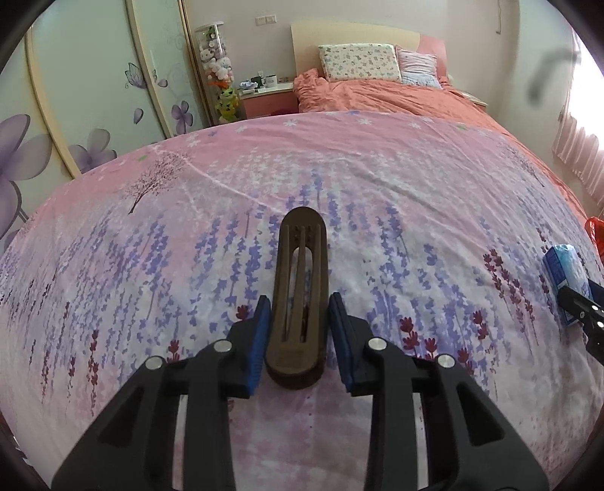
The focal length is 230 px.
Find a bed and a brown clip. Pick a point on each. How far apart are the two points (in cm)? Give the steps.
Bed: pixel (415, 170), depth ≈ 20.8 cm
Brown clip: pixel (300, 298), depth ≈ 11.8 cm
Offset in the image plane ≈ 15.8 cm
Depth offset = 20.8 - 11.8 = 9.0 cm
Distance = √(offset in the image plane² + depth offset²) = √(15.8² + 9.0²) = 18.2 cm
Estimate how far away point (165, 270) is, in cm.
15.6
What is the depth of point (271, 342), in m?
0.099
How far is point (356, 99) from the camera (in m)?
1.124
